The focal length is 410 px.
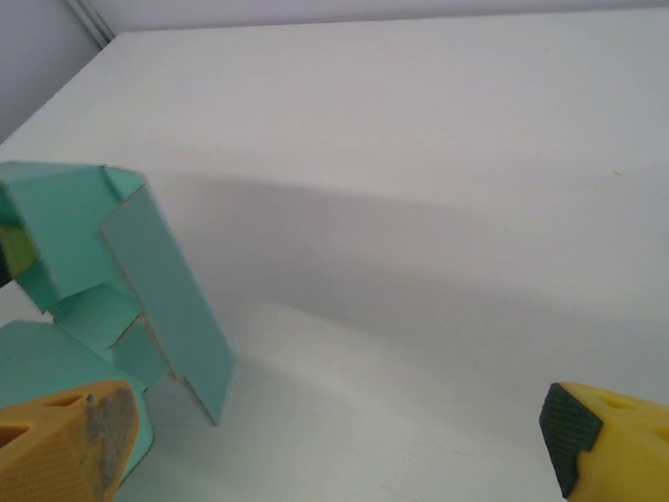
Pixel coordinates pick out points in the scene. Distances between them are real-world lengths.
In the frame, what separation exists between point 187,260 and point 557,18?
17.87 inches

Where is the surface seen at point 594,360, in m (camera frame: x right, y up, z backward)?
(0.156, -0.066, -0.245)

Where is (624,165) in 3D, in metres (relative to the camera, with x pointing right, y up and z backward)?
(0.223, 0.066, -0.313)

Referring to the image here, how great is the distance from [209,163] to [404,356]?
1.001 ft

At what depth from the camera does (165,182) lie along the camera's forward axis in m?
0.458

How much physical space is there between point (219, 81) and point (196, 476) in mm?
468

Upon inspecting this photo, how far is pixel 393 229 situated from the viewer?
0.339m

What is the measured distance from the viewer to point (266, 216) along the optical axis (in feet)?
1.268

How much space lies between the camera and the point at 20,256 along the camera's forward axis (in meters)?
0.267

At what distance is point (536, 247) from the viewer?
11.65 inches

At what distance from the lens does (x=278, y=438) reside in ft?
0.890

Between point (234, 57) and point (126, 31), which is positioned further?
point (126, 31)

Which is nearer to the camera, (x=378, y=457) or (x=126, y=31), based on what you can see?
(x=378, y=457)

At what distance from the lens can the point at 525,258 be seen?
0.964 feet

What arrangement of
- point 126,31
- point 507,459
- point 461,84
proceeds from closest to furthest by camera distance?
point 507,459
point 461,84
point 126,31

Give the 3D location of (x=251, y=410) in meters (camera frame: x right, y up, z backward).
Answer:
(-0.058, -0.111, -0.287)

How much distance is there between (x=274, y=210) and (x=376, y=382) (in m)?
0.188

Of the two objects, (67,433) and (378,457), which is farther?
(378,457)

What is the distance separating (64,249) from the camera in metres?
0.196

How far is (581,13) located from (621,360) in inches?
14.71

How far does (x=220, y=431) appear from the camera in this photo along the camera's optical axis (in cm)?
28.4

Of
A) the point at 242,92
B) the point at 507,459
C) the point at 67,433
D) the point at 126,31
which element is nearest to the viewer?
the point at 67,433

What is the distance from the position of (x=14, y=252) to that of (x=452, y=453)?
301 millimetres
